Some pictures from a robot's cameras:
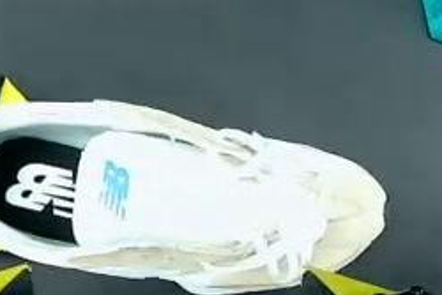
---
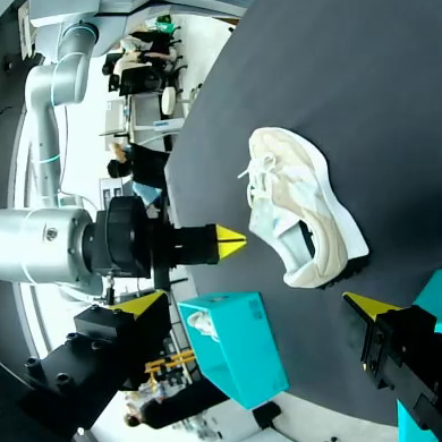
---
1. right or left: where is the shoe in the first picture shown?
Left.
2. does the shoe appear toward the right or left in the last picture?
Right.
